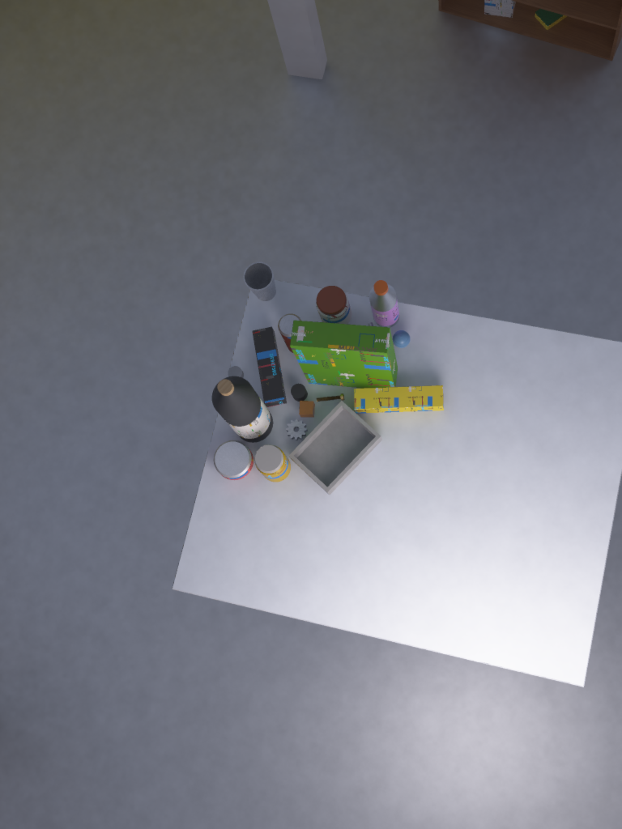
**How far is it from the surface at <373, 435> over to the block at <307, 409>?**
0.16 meters

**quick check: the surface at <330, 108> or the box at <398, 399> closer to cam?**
the box at <398, 399>

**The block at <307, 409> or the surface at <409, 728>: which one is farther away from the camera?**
the surface at <409, 728>

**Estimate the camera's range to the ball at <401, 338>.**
2.39 meters

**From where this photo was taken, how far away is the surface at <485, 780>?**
3.06 meters

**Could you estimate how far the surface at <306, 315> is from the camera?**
2.48 meters

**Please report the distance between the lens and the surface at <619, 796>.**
3.00 meters

